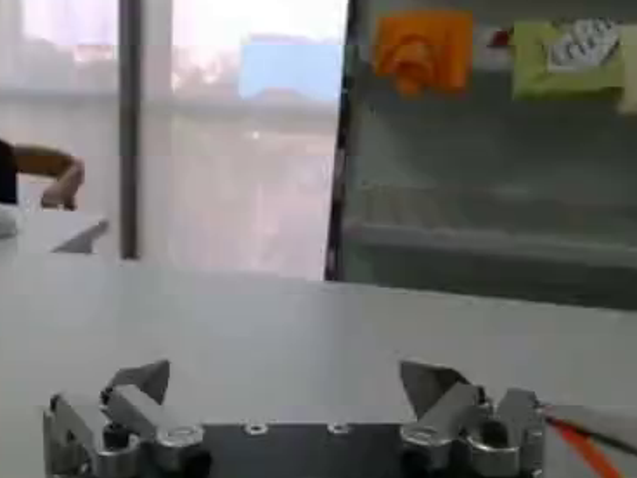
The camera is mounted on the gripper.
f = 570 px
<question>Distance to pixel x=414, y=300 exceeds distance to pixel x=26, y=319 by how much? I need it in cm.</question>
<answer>Roughly 14.0 cm farther from the camera.</answer>
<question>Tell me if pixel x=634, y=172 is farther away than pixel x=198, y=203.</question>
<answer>no</answer>
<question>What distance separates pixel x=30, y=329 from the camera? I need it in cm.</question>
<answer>It's 48.8 cm away.</answer>
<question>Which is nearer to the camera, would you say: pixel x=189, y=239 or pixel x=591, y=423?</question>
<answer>Going with pixel x=591, y=423.</answer>
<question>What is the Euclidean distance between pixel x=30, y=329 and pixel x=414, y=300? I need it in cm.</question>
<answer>The distance is about 39.8 cm.</answer>
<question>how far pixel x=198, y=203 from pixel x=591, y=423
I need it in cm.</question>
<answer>The distance is about 160.1 cm.</answer>
